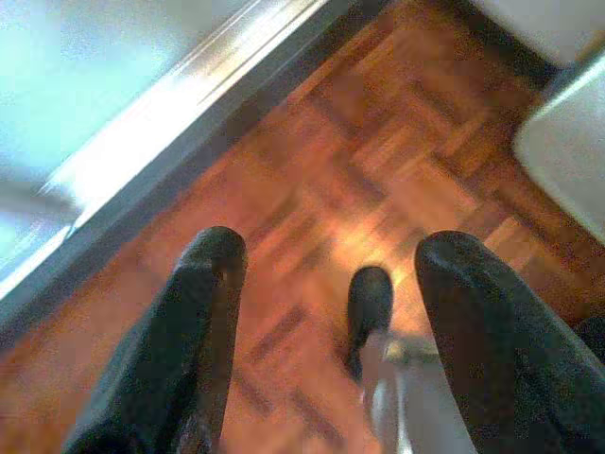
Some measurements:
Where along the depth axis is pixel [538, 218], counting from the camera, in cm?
65.5
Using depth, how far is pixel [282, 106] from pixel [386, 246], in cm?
31.1
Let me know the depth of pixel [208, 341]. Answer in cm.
6.3
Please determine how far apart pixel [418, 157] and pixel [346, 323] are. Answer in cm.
31.0
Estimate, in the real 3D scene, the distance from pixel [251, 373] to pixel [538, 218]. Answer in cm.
54.8
